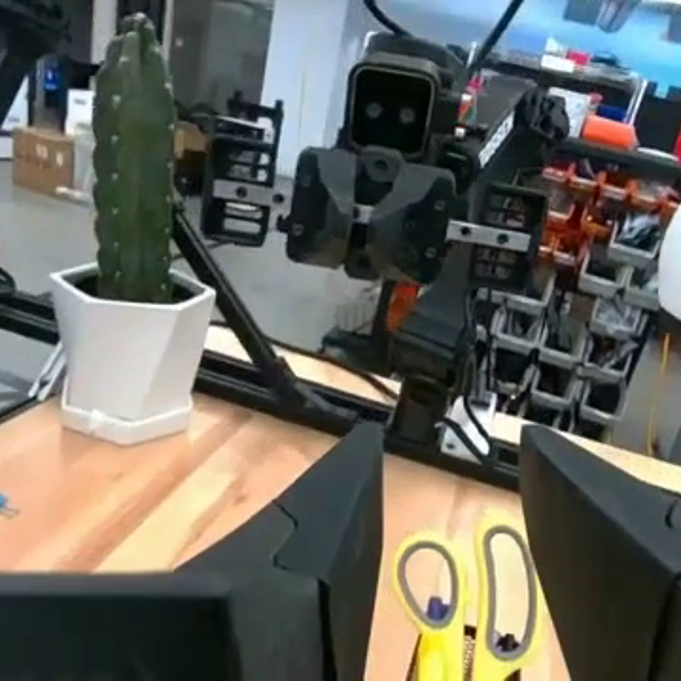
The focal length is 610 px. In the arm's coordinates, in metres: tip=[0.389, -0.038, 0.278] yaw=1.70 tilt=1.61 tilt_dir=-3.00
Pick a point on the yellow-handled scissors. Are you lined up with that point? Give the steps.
Yellow-handled scissors: pixel (502, 655)
Where the gripper would land if lowered straight down: below the image
Offset right in the image ~ 0.086 m
Offset up in the image ~ 0.136 m
Image right, in the arm's axes = (cos(yaw), sin(yaw)) = (cos(1.70), sin(1.70)) = (-0.129, 0.992)
Image up, in the arm's axes = (-sin(yaw), cos(yaw)) = (-0.992, -0.129)
Move = offset right * image right + offset up * image up = 0.086 * (-0.129, 0.992) + 0.136 * (-0.992, -0.129) = (-0.146, 0.068) m
Target = tip + move = (0.389, -0.038) + (-0.146, 0.068) = (0.243, 0.030) m
Length of the move = sqrt((-0.146)**2 + 0.068**2) = 0.161 m
Lined up (within 0.02 m)? 0.161 >= 0.02, so no
